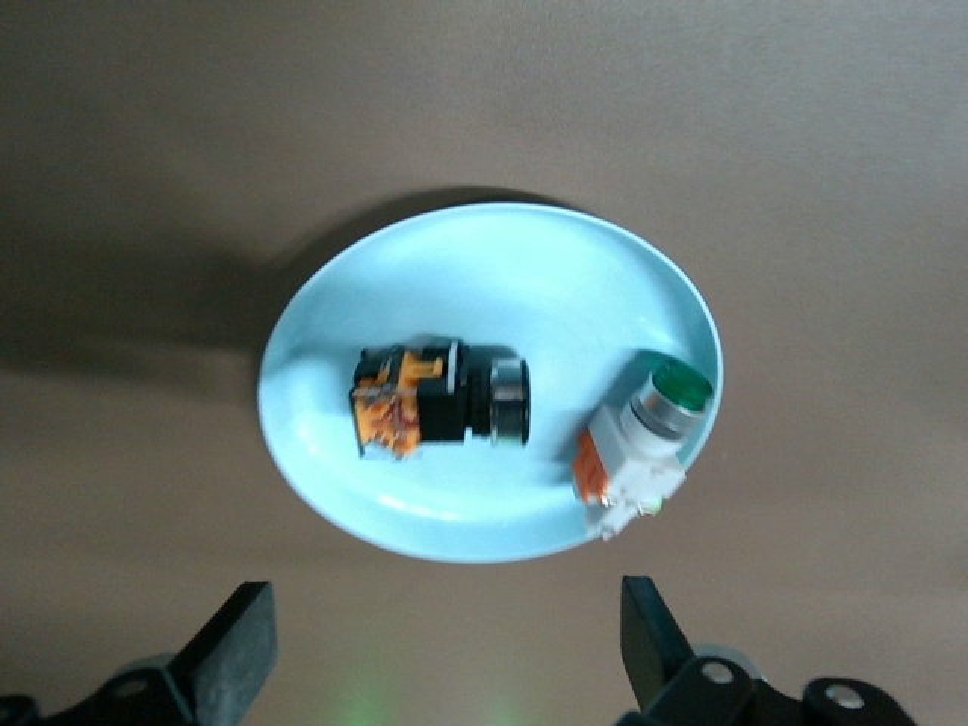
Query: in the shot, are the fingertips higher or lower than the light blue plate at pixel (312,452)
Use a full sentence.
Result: The fingertips are lower in the shot.
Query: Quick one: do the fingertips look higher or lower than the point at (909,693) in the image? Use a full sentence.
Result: The fingertips are higher in the image.
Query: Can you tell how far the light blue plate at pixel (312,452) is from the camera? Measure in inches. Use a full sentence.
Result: The light blue plate at pixel (312,452) has a depth from the camera of 10.0 in.
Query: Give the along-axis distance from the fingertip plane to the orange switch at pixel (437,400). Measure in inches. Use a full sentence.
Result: Along the tool axis, the orange switch at pixel (437,400) sits beyond the tool tip by 2.2 in.
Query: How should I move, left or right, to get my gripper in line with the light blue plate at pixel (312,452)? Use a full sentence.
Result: To reach the light blue plate at pixel (312,452), the hand has to go left.
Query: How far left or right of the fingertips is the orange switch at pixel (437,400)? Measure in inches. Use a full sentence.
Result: To be in line with the orange switch at pixel (437,400), the fingertips should slide 0.3 in to the left.
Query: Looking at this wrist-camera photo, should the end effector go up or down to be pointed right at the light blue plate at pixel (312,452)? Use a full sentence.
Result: Seen from the hand camera, aiming at the light blue plate at pixel (312,452) calls for a shift up.
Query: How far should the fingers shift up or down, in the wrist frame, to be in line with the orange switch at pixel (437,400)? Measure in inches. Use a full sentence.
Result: In the wrist view, the vertical jog that puts the tool tip in line with the orange switch at pixel (437,400) is 1.8 in up.
